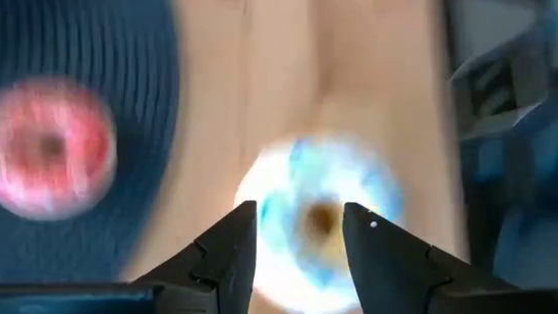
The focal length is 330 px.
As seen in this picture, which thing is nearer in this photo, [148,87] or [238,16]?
[148,87]

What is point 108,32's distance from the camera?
0.16 m

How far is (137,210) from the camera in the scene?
148 millimetres

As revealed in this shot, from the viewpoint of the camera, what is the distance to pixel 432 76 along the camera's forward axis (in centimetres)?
21.2

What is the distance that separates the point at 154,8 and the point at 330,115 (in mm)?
107

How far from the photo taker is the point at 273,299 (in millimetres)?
160

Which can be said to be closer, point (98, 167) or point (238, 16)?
point (98, 167)

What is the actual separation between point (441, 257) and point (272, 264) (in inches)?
4.03

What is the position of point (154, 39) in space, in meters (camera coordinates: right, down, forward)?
(-0.062, -0.058, 0.163)

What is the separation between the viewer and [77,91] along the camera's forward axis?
0.484 ft

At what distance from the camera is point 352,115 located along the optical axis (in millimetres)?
191

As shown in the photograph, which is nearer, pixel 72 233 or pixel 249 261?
pixel 249 261

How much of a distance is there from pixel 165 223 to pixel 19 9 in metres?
0.12

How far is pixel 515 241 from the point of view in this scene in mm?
198

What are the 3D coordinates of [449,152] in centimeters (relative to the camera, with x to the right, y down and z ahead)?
(10.6, -0.3, 20.5)

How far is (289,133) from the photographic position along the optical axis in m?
0.18

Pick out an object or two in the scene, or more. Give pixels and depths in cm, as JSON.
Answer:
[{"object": "mat", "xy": [81, 57], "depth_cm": 15.1}, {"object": "cream donut", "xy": [317, 218], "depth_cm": 17.1}]

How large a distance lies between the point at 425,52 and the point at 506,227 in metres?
0.12
